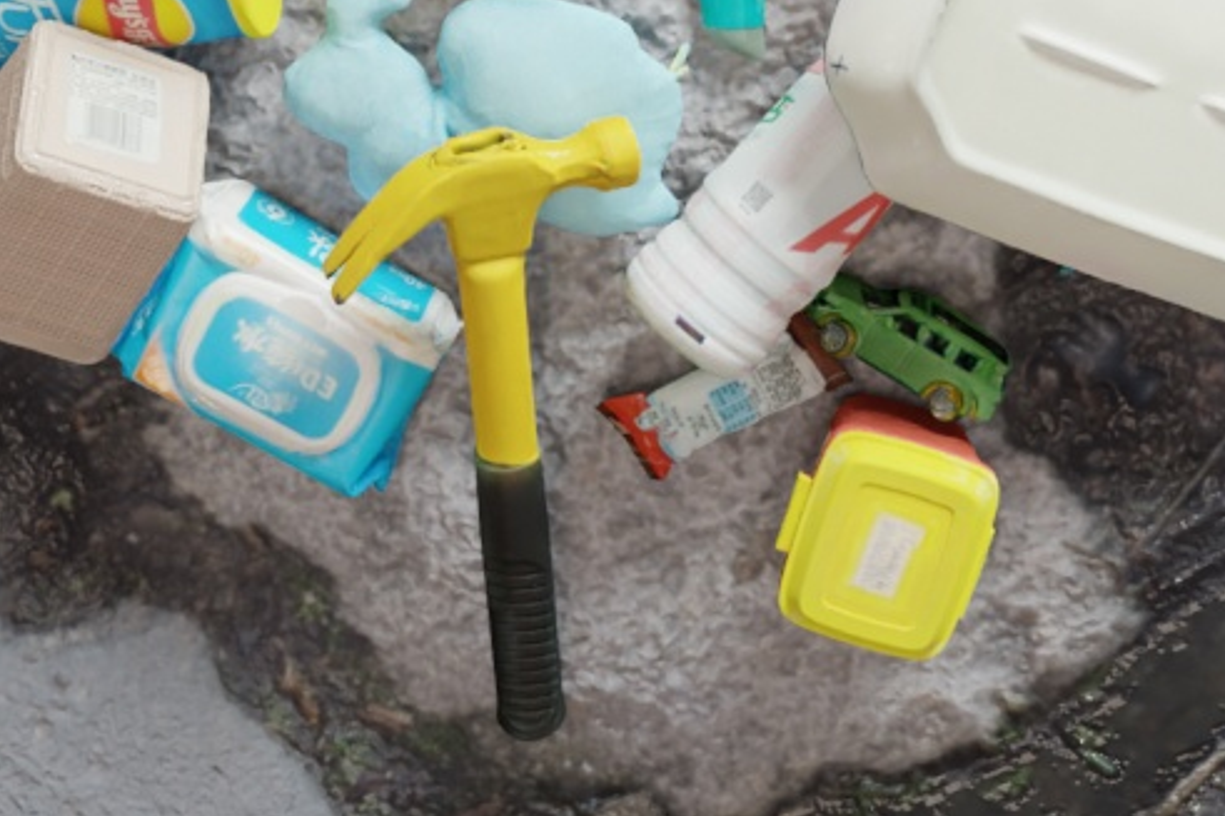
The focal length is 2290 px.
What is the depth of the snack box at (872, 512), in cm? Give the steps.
Edge pixels: (924, 415), (843, 643)
Actual size across the line of sight ≈ 10.1 cm
Size in the image = √((924 - 843)² + (643 - 415)²) = 242 px
Depth = focal length × actual size / size in the image = 2290 × 10.1 / 242 = 95.6 cm
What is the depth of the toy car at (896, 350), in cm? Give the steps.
Edge pixels: (822, 291), (1002, 398)
Actual size across the line of sight ≈ 8.8 cm
Size in the image = √((1002 - 822)² + (398 - 291)²) = 209 px
Depth = focal length × actual size / size in the image = 2290 × 8.8 / 209 = 96.4 cm
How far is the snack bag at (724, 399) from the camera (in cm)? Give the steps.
Edge pixels: (627, 442), (820, 342)
Actual size across the line of sight ≈ 9.3 cm
Size in the image = √((820 - 627)² + (442 - 342)²) = 217 px
Depth = focal length × actual size / size in the image = 2290 × 9.3 / 217 = 98.1 cm
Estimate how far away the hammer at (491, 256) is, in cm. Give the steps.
Edge pixels: (601, 118), (510, 736)
Actual size across the line of sight ≈ 26.2 cm
Size in the image = √((601 - 510)² + (736 - 118)²) = 625 px
Depth = focal length × actual size / size in the image = 2290 × 26.2 / 625 = 96.0 cm
